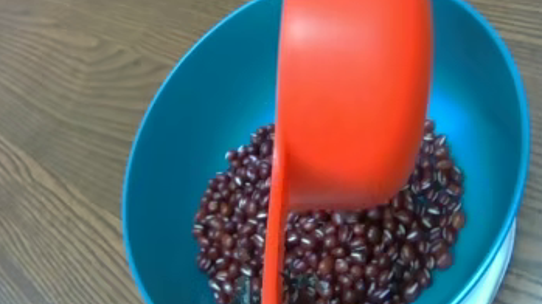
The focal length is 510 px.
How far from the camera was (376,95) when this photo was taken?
10.3cm

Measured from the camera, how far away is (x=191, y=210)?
0.813 feet

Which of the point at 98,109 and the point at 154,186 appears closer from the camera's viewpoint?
the point at 154,186

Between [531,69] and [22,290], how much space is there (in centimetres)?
37.4

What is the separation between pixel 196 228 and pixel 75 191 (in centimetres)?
19.7

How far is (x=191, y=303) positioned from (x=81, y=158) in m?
0.244

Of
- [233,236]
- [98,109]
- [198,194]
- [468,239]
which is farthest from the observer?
[98,109]

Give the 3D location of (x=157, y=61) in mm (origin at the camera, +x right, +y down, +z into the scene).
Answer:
(-94, -76, 422)

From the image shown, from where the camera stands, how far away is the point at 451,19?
19.4 centimetres

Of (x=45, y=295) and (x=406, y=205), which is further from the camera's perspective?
(x=45, y=295)

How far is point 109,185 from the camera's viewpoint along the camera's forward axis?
38.4cm

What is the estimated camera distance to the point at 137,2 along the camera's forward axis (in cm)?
47.3

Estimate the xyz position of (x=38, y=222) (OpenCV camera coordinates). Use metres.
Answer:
(-0.182, 0.055, 0.403)

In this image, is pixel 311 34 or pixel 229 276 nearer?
pixel 311 34

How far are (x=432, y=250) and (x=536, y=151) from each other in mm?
89

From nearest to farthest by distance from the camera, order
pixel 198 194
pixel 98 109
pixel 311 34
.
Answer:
pixel 311 34
pixel 198 194
pixel 98 109

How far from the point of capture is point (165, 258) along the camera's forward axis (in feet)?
0.722

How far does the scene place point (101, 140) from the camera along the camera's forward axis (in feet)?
1.347

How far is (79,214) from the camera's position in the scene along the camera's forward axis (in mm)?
385

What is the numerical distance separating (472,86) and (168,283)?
150 mm

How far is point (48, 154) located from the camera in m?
0.433

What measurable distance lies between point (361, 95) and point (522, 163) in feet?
0.249

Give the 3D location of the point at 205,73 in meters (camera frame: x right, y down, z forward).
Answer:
(-0.032, -0.039, 0.251)
